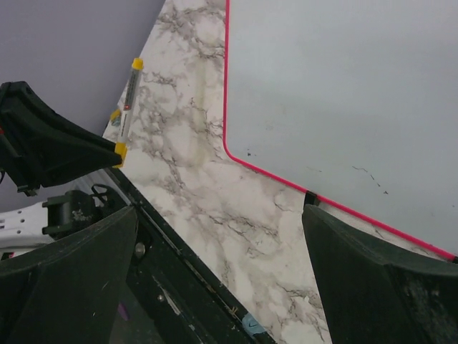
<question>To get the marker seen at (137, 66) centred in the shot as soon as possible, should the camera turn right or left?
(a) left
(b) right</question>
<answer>(a) left</answer>
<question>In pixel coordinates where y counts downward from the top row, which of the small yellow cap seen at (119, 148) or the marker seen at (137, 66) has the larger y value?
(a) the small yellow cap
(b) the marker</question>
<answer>(a) the small yellow cap</answer>
